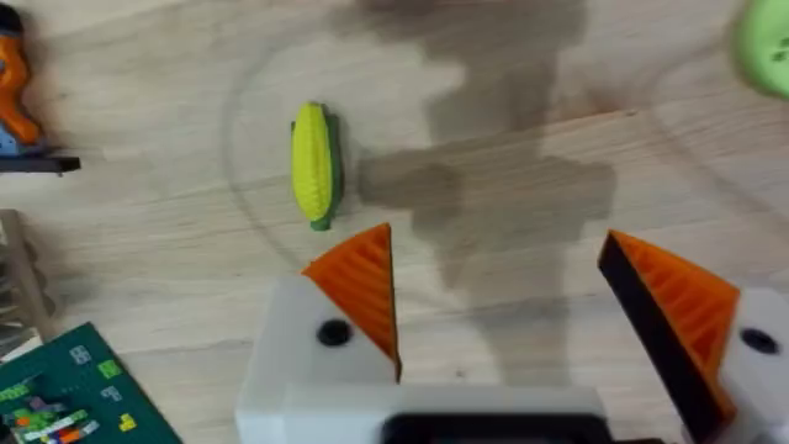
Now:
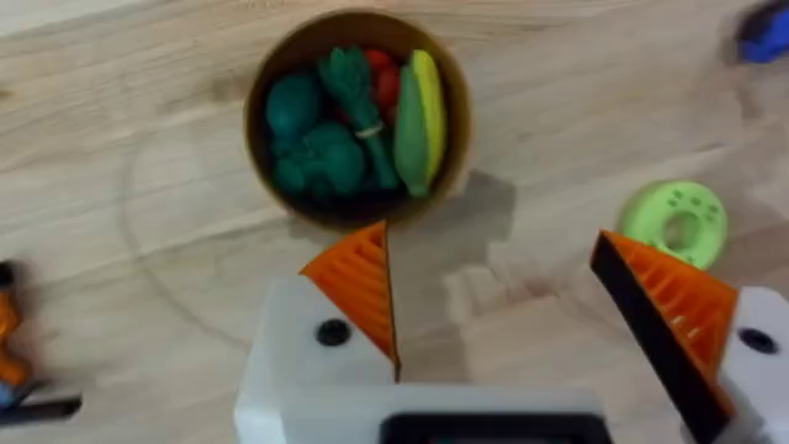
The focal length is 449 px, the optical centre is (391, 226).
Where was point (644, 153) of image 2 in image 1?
out of view
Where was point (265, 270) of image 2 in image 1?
[270, 39]
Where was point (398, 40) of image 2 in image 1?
out of view
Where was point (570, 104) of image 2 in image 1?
out of view
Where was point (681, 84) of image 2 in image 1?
out of view
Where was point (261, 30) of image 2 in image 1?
out of view
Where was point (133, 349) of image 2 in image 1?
[138, 119]
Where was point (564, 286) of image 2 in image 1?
[644, 99]
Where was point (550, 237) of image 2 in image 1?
[637, 25]
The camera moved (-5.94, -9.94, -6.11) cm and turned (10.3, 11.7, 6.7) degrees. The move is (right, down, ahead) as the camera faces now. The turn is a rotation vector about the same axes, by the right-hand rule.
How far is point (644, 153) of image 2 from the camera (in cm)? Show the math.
Match in image 1: out of view, so can't triangulate
Estimated depth ≈ 40.1 cm
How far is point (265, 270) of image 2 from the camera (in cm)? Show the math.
Match in image 1: (270, 39)
Lens distortion: small
Corrected for the turn = (270, 39) rotated by (-10.3, -11.7, -6.7) degrees = (157, 138)
Disparity in y = 138 − 270 = -132 px
Pixels from centre = 138 − 226 = -88 px
Depth = (focal length × move down − pixels from centre × move ahead) / disparity = (449 × (-9.94) − (-88) × (-6.11)) / (-132) = (-4463.06 − 537.68) / (-132) = -5000.74 / (-132) = 37.9 cm
